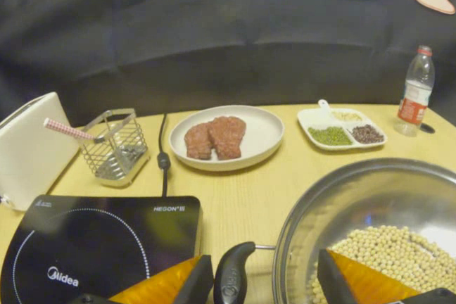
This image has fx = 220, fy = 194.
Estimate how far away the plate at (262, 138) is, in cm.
37.2
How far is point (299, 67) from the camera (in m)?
0.45
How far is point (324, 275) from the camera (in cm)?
12.6
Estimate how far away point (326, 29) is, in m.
0.40
